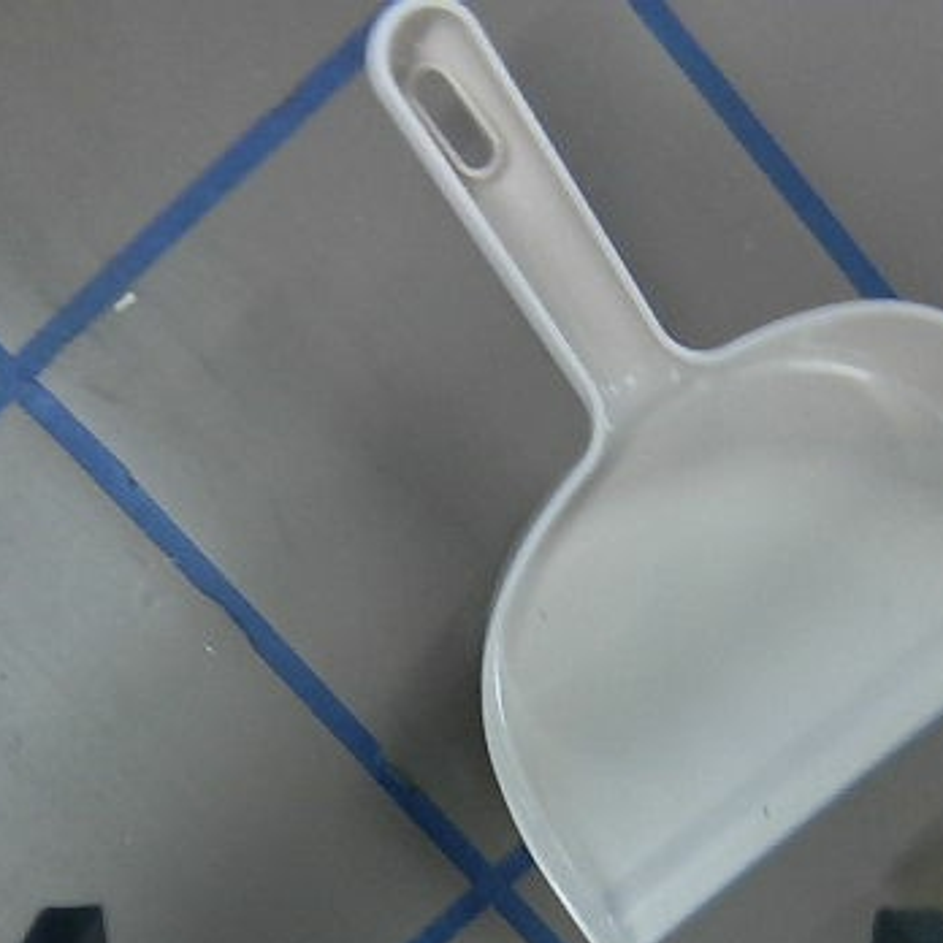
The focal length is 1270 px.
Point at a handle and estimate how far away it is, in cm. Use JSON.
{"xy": [434, 66], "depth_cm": 42.4}
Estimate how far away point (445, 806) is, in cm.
46.1
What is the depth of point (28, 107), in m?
0.413
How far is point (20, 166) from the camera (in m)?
0.416
